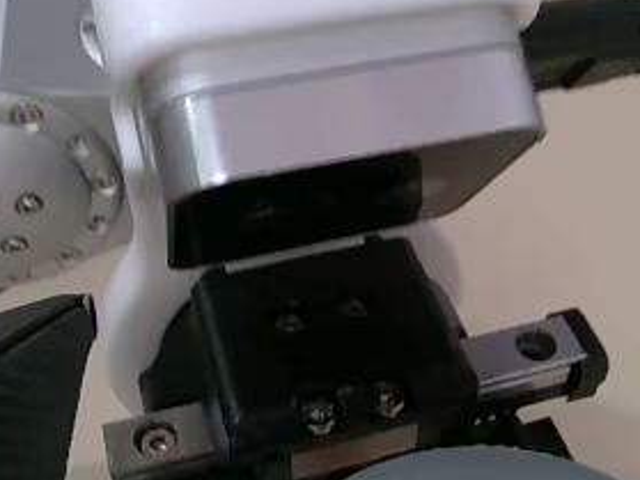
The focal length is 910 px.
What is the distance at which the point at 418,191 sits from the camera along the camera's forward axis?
4.33 inches

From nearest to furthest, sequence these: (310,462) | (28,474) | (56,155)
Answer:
(28,474) → (310,462) → (56,155)

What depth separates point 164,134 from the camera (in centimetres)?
8.9

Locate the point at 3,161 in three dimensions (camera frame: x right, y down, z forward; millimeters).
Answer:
(-61, -15, 176)

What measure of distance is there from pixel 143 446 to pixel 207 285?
0.080 feet

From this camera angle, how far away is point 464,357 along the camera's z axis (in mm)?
127

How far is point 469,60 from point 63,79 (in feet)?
0.351

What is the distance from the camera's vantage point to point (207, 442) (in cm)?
12.7

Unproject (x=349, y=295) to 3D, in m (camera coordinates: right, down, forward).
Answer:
(0.004, 0.008, 0.133)

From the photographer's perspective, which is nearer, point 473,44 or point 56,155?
point 473,44

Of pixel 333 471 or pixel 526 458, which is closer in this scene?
pixel 526 458

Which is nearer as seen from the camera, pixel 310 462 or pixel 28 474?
pixel 28 474

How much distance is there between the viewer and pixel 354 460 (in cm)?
12.3

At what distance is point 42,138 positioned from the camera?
17.6cm

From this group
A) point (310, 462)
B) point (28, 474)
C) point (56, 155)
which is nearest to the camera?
point (28, 474)

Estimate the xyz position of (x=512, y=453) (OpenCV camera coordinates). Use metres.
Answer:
(0.020, 0.022, 0.092)

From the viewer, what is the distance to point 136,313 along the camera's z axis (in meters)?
0.147

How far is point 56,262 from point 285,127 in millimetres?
130

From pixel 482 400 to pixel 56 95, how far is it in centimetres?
9.9

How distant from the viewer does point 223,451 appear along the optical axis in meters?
0.123

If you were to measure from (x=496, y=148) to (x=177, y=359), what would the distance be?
0.070 metres

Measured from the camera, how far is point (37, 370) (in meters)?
0.085

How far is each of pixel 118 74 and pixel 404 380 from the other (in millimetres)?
59
